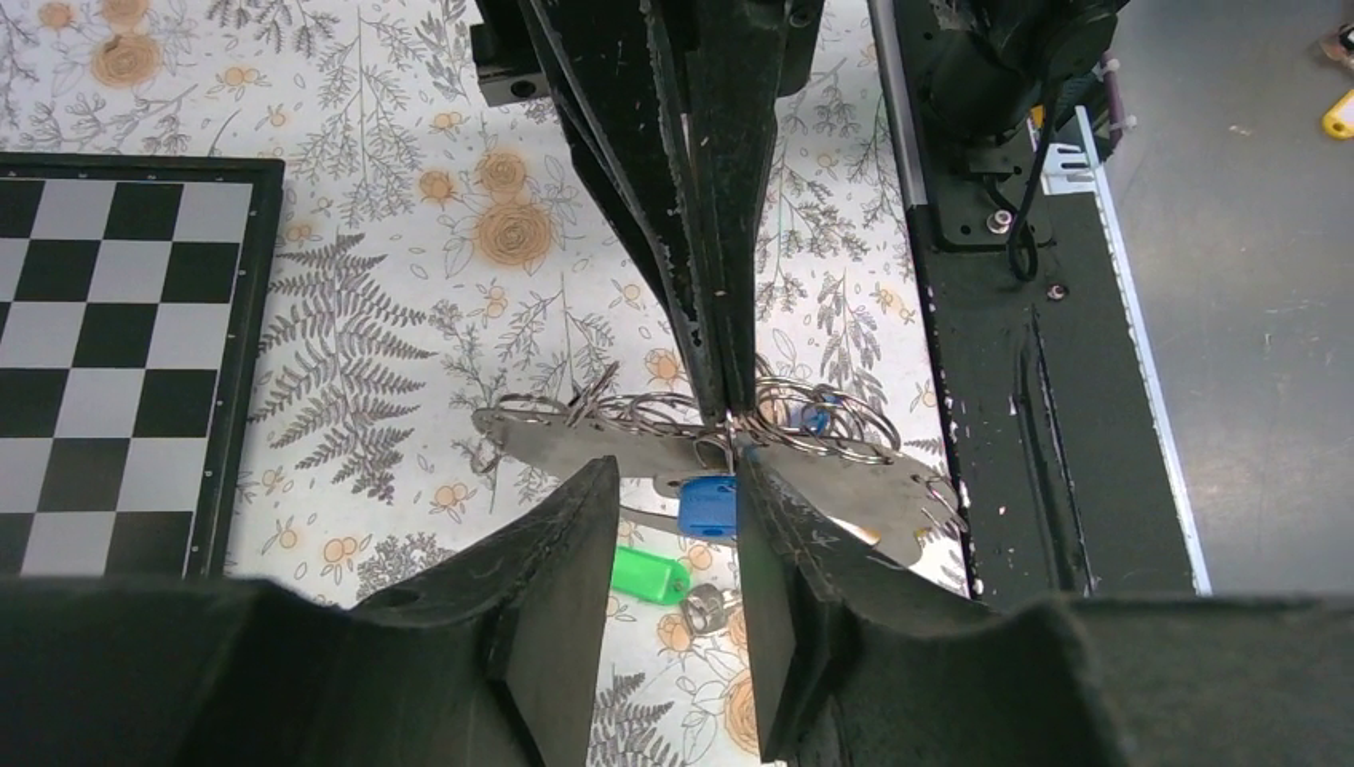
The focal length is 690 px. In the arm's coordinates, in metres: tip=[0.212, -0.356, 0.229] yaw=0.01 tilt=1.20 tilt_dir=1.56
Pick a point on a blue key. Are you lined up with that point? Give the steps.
Blue key: pixel (708, 502)
Going straight down, the gripper lands at: (655, 560)
Error right in the picture: about 0.011 m
Error up in the picture: about -0.001 m
Picture right, in the arm's axes = (cos(yaw), sin(yaw)) = (cos(0.01), sin(0.01)) = (1.000, 0.010)
Picture up, in the arm's axes = (-sin(yaw), cos(yaw)) = (-0.010, 1.000)
Move = error right * picture right + error up * picture up = 0.011 * (1.000, 0.010) + (-0.001) * (-0.010, 1.000) = (0.011, -0.001) m
Target = tip + move = (0.212, -0.356) + (0.011, -0.001) = (0.223, -0.357) m
Distance to move = sqrt(0.011^2 + (-0.001)^2) = 0.011 m
Lined up (within 0.02 m)? 0.011 < 0.02, so yes
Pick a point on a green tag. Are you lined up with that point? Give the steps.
Green tag: pixel (650, 576)
Going straight down, the gripper lands at: (655, 560)
Error right in the picture: about -0.002 m
Error up in the picture: about -0.007 m
Picture right, in the arm's axes = (cos(yaw), sin(yaw)) = (cos(0.01), sin(0.01)) = (1.000, 0.010)
Picture up, in the arm's axes = (-sin(yaw), cos(yaw)) = (-0.010, 1.000)
Move = error right * picture right + error up * picture up = -0.002 * (1.000, 0.010) + (-0.007) * (-0.010, 1.000) = (-0.002, -0.007) m
Target = tip + move = (0.212, -0.356) + (-0.002, -0.007) = (0.210, -0.363) m
Distance to move = sqrt((-0.002)^2 + (-0.007)^2) = 0.007 m
Lined up (within 0.02 m)? 0.007 < 0.02, so yes
